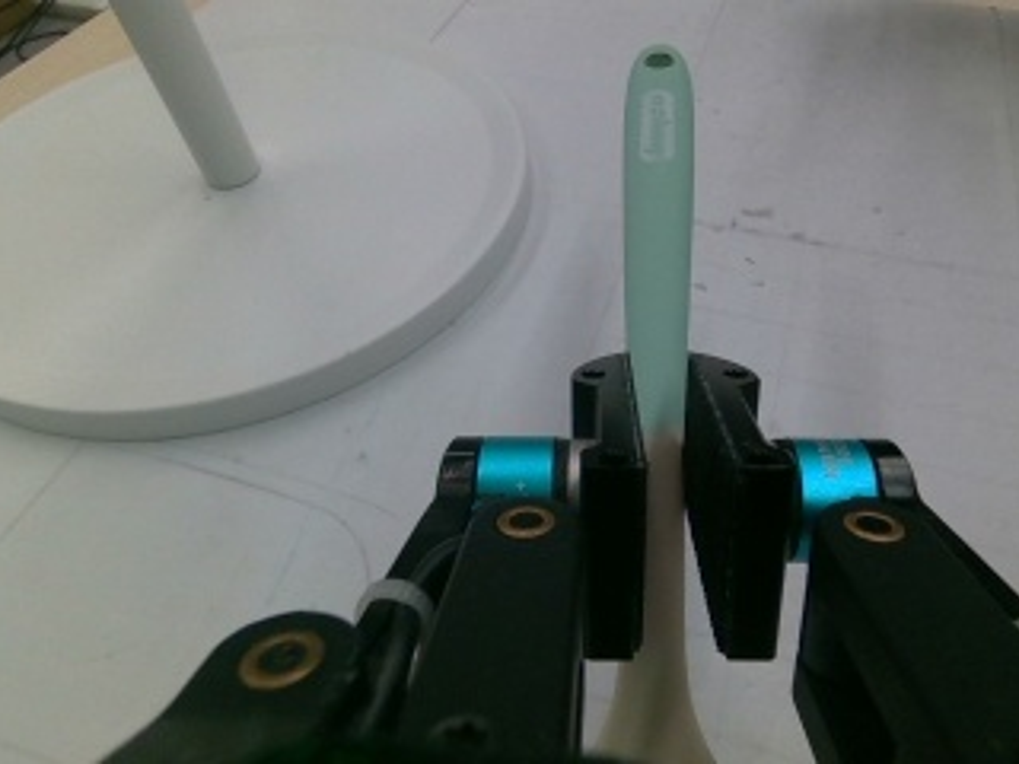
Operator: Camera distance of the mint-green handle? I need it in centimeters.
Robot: Roughly 12.9 centimeters.
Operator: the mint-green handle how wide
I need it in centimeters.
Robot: Roughly 1.0 centimeters.
